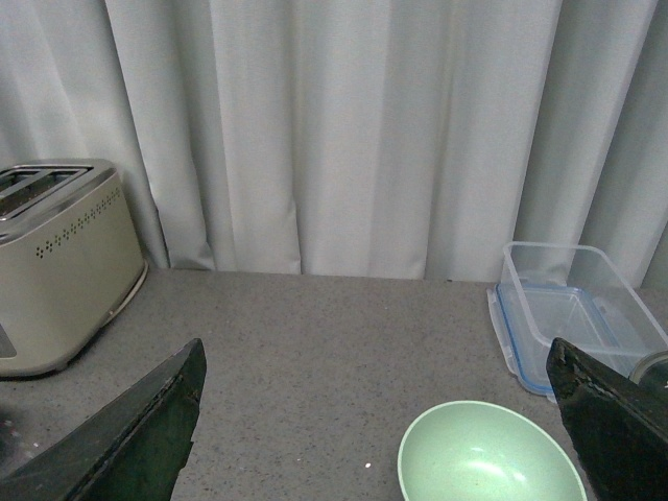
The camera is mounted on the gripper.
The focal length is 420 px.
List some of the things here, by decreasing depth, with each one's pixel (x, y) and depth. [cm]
clear plastic container: [543, 293], 59.8 cm
white curtain: [378, 138], 52.9 cm
beige toaster: [71, 254], 47.5 cm
light green bowl: [460, 450], 36.9 cm

